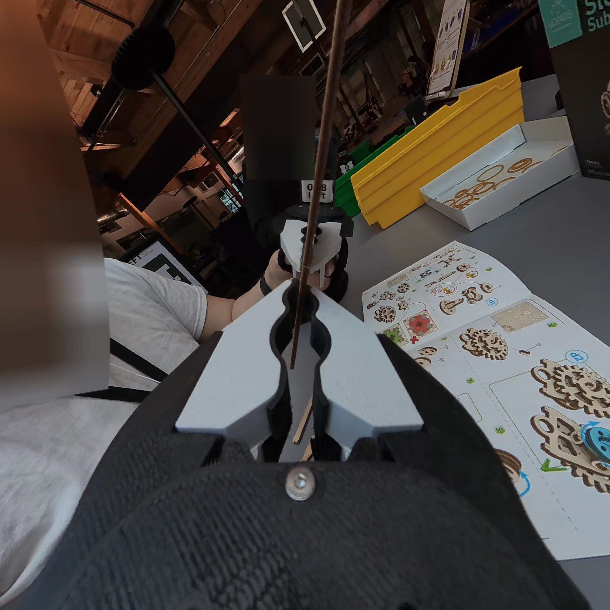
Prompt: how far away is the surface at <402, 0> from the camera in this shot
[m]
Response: Looks like 4.384 m.

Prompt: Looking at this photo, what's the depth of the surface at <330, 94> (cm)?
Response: Maybe 7.1 cm.

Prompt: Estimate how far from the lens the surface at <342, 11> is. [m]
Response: Depth: 0.062 m.

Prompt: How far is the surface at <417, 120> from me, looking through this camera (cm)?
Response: Depth: 101.8 cm.

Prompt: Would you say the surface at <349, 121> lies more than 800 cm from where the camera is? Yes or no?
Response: no

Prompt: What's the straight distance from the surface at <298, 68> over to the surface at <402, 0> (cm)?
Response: Straight line: 198.6 cm.

